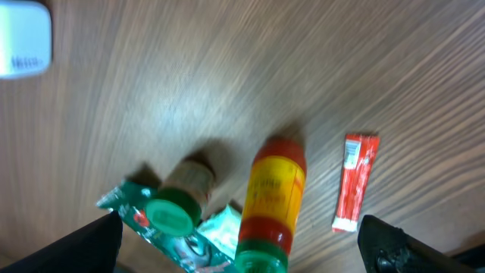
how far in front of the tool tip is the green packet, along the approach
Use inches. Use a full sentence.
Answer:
In the gripper's forward direction, the gap from the tips to the green packet measures 9.6 inches.
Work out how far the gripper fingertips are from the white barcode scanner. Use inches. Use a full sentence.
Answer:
The distance from the fingertips to the white barcode scanner is 13.4 inches.
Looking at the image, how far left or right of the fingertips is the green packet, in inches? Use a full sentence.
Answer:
To line the gripper up with the green packet, it needs to move 3.6 inches to the left.
